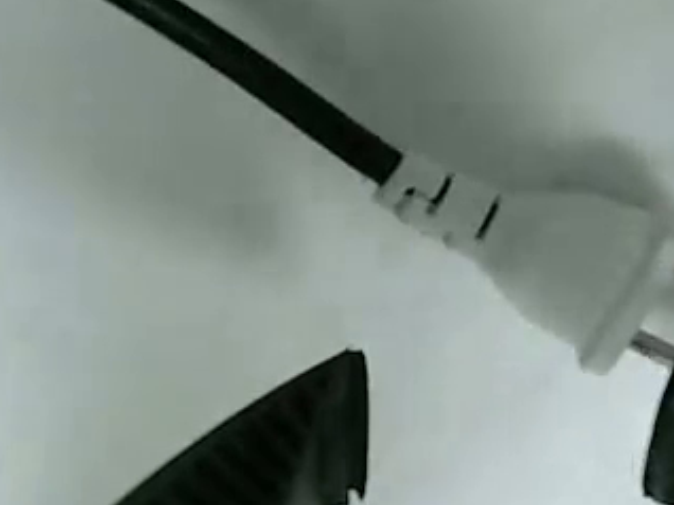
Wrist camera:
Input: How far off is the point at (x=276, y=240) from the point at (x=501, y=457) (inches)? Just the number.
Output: 2.2
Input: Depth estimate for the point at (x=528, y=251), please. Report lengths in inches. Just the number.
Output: 5.7
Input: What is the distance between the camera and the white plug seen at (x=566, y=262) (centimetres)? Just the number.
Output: 14.6
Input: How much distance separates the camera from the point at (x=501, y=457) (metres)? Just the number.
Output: 0.164
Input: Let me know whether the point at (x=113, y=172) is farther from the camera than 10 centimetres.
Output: Yes
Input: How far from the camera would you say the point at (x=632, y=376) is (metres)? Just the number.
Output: 0.157
